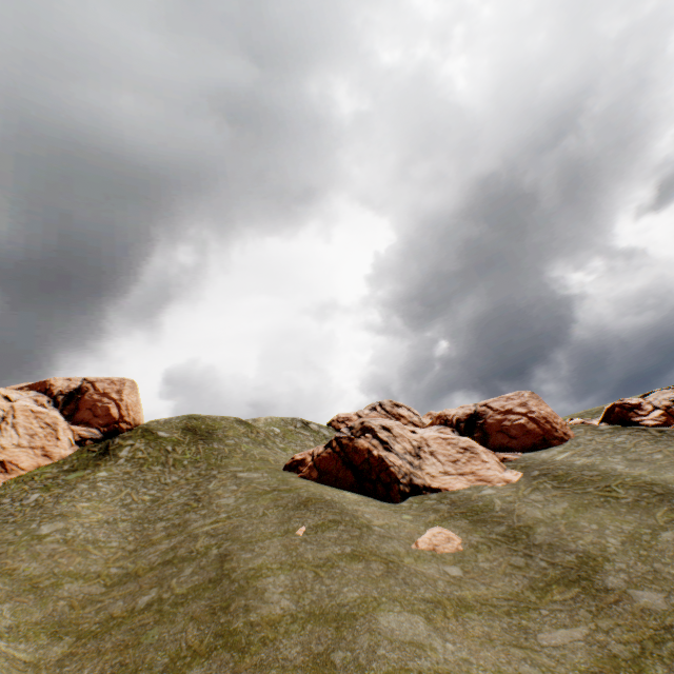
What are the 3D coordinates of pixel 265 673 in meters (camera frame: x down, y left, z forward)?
(9.75, 2.06, 9.77)

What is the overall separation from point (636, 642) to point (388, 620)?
24.5 ft

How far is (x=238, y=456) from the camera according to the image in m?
34.1

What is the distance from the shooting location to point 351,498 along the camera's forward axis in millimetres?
22922

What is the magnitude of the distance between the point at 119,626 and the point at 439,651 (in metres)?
11.8

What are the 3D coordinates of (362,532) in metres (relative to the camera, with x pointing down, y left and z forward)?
(10.31, -1.36, 17.78)

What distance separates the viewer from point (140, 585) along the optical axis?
15320 mm

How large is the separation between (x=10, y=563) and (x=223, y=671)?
14.3 m

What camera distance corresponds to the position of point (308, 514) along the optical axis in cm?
2005

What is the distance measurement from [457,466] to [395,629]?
1705cm

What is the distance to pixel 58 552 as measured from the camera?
17938 millimetres

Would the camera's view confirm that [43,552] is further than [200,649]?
Yes

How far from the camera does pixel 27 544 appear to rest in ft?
60.1

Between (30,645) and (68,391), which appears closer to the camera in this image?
(30,645)

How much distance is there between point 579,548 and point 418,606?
799 cm

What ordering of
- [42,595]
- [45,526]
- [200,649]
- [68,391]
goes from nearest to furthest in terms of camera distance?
1. [200,649]
2. [42,595]
3. [45,526]
4. [68,391]

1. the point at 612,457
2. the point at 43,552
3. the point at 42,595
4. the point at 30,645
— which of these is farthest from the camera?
the point at 612,457

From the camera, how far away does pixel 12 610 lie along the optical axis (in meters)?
13.7

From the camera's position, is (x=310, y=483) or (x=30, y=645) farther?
(x=310, y=483)

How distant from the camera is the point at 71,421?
130 feet

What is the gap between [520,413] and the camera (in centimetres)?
3070

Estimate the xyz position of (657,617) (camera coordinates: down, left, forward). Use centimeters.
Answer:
(898, -1026, 1078)

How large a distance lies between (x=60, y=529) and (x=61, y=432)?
67.7ft
